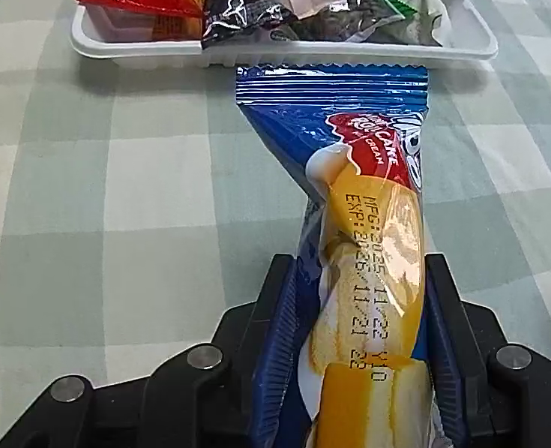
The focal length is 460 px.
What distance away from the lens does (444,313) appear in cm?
9.2

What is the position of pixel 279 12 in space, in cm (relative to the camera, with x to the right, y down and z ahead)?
(0.0, -11.5, 23.8)

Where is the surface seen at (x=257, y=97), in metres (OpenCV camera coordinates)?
(-0.006, -0.035, 0.127)

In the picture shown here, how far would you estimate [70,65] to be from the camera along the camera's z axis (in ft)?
0.846

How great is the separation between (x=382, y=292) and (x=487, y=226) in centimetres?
17.3

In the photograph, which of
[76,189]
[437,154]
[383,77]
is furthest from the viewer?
[437,154]

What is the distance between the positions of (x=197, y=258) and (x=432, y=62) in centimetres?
20.8

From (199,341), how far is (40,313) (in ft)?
0.240

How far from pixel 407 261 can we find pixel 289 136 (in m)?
0.044

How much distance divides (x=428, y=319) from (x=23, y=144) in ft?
0.732

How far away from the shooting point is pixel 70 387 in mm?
77

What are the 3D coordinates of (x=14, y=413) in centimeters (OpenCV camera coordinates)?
(-11.2, 8.2, 16.3)

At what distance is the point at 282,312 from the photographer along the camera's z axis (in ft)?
0.333

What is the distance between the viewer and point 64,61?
0.259 metres

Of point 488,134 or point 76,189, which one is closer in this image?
point 76,189

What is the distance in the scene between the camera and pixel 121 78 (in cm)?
25.8

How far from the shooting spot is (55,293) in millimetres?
193

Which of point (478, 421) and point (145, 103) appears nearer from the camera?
point (478, 421)

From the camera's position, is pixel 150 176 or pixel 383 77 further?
pixel 150 176

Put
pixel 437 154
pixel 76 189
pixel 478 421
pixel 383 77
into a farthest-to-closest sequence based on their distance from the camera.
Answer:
1. pixel 437 154
2. pixel 76 189
3. pixel 383 77
4. pixel 478 421

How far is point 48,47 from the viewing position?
26.3cm

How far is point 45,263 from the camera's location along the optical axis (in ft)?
0.651

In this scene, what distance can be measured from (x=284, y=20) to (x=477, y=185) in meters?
0.149
